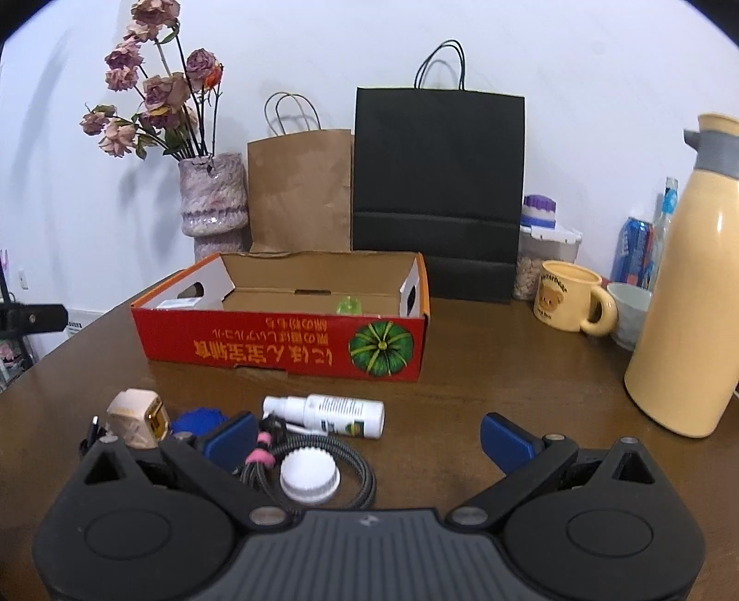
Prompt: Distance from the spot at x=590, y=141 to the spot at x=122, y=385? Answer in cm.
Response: 80.9

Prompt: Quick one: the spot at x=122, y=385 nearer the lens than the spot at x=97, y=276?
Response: Yes.

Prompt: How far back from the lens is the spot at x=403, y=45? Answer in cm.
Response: 44.8

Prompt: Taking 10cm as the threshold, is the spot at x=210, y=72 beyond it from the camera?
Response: Yes.

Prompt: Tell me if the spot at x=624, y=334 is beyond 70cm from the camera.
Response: No.

